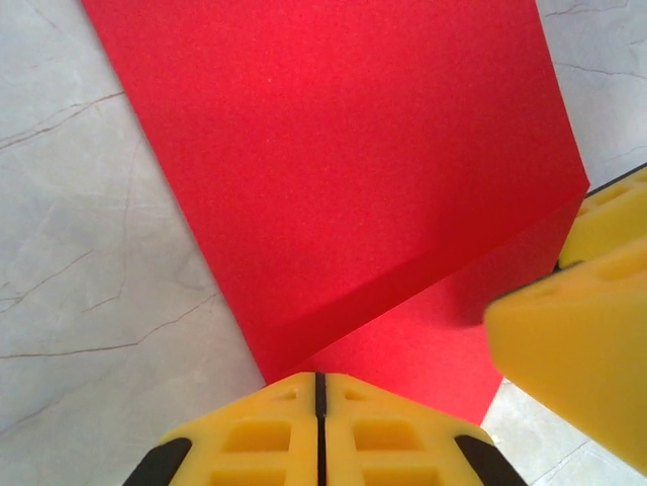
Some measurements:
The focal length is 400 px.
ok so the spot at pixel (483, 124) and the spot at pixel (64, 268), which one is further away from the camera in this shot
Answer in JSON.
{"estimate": "spot at pixel (483, 124)"}
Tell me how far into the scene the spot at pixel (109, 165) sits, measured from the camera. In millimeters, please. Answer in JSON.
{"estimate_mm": 89}
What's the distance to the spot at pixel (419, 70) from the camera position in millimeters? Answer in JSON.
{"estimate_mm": 102}
